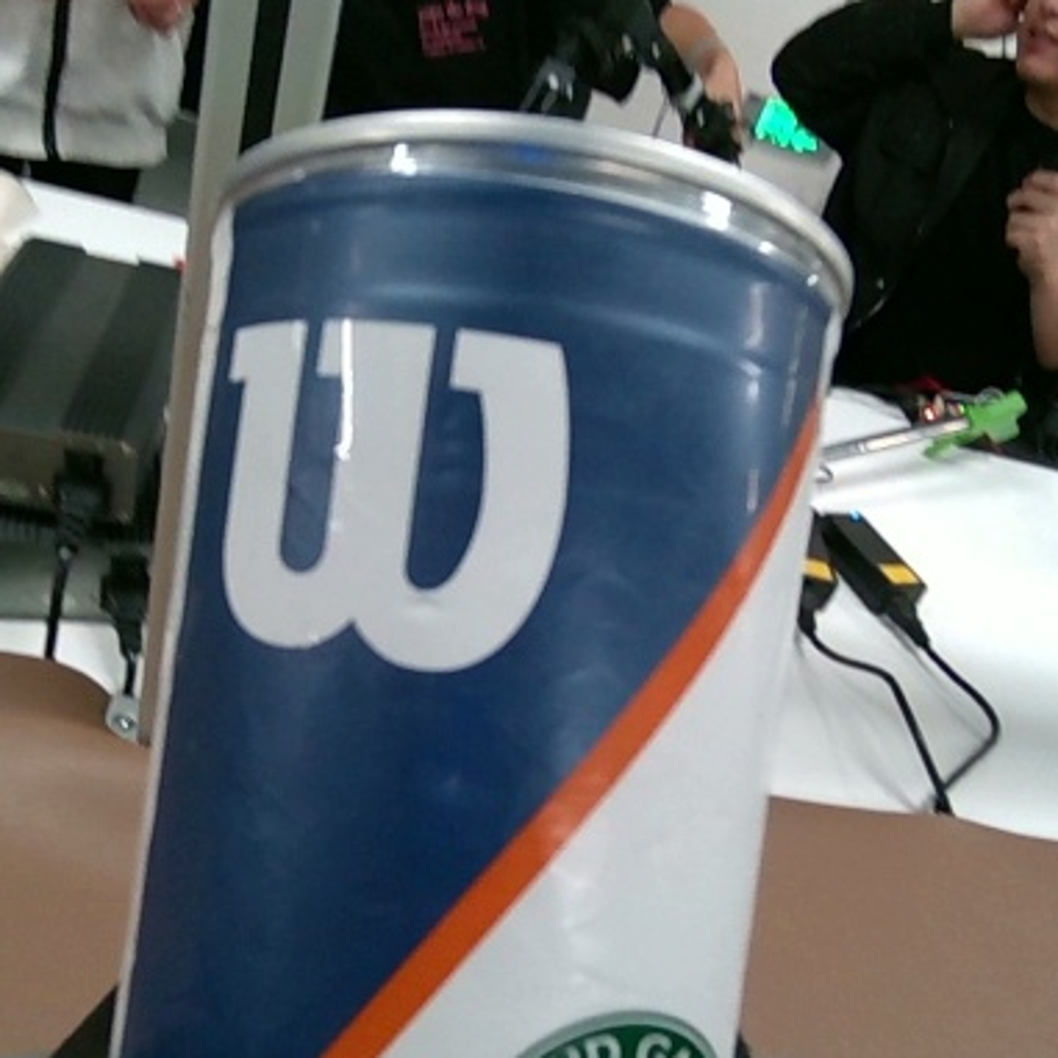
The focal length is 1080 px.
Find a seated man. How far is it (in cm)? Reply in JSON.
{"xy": [992, 240], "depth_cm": 126.7}
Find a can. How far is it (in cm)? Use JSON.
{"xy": [517, 359], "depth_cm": 9.3}
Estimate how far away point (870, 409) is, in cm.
122.4
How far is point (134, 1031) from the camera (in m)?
0.106
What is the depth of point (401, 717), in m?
0.094
